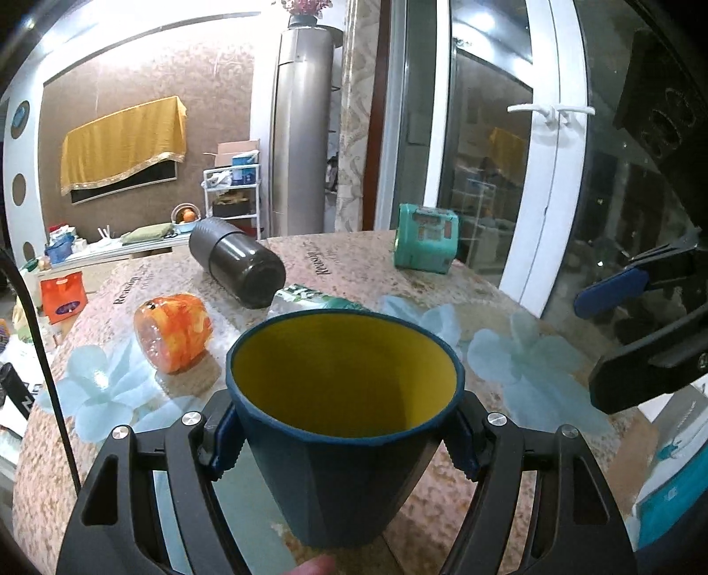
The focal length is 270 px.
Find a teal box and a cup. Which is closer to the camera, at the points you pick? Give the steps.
Teal box: pixel (426, 234), depth ≈ 37.9 cm
Cup: pixel (345, 400), depth ≈ 11.9 cm
Comparison: 11.9 < 37.9
Answer: cup
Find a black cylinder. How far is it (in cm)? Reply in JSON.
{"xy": [244, 266], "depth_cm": 27.6}
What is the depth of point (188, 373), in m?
0.209
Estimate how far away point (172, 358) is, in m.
0.183
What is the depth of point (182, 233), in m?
1.495
